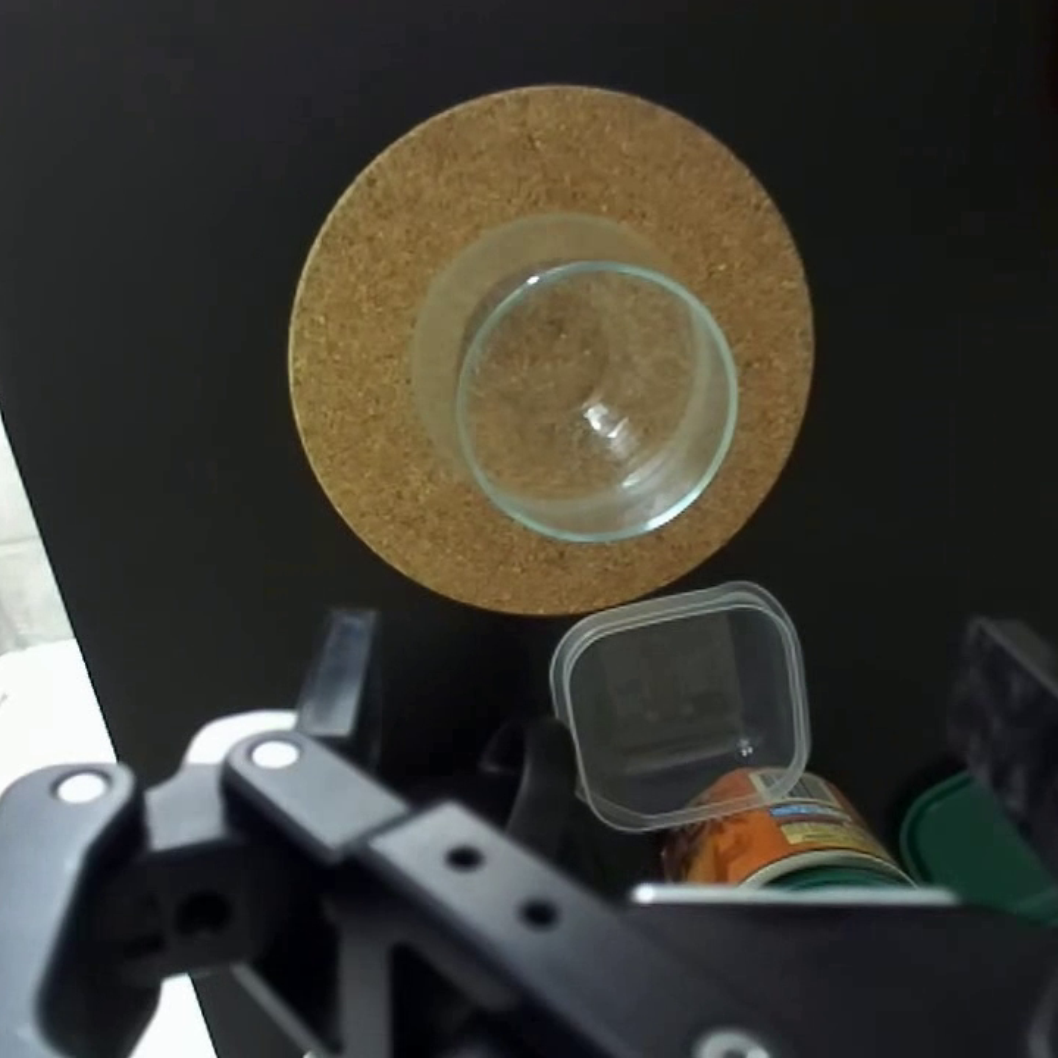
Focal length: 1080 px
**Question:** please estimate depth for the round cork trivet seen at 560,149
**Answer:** 35.3cm

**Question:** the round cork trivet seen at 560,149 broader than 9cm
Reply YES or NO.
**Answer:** YES

